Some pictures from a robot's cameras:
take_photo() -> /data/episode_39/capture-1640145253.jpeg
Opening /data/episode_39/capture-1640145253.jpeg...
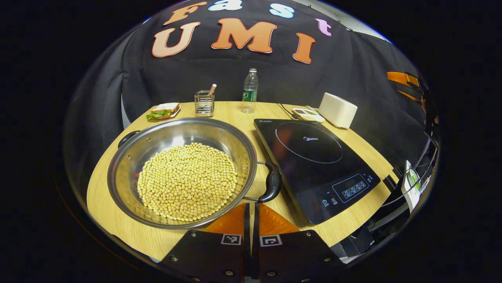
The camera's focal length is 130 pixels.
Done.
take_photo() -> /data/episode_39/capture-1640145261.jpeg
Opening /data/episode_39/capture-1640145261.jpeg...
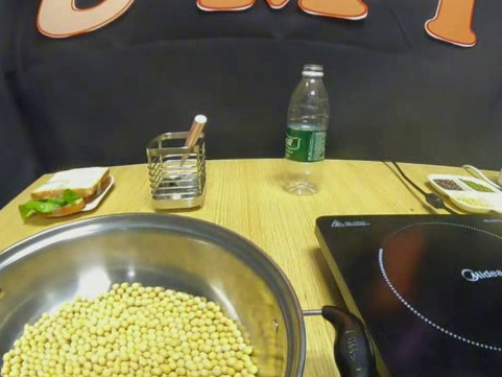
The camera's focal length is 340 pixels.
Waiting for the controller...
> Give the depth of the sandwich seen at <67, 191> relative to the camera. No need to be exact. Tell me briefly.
Approximately 45 centimeters.
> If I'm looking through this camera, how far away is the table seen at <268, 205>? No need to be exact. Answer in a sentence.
It's 48 centimeters away.
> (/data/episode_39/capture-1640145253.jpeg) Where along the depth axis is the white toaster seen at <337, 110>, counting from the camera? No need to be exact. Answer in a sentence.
The camera is 50 centimeters from the white toaster seen at <337, 110>.
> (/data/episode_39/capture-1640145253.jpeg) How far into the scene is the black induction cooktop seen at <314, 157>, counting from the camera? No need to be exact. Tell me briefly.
25 centimeters or so.
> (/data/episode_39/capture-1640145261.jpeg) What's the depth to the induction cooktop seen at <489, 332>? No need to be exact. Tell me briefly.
17 centimeters or so.
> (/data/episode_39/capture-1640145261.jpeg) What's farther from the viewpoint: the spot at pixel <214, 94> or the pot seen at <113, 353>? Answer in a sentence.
It would be the spot at pixel <214, 94>.
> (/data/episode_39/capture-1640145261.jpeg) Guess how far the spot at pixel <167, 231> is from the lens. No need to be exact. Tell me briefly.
30 centimeters, roughly.
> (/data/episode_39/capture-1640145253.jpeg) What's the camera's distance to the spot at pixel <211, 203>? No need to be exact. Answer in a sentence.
I'd say 18 centimeters.
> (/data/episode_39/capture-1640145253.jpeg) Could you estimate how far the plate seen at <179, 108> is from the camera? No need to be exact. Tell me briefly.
Estimated at 52 centimeters.
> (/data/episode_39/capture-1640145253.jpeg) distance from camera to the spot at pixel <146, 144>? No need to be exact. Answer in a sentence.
It's 23 centimeters away.
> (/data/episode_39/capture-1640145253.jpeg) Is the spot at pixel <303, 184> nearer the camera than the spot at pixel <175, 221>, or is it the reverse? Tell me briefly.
The spot at pixel <175, 221>, by the look of it.
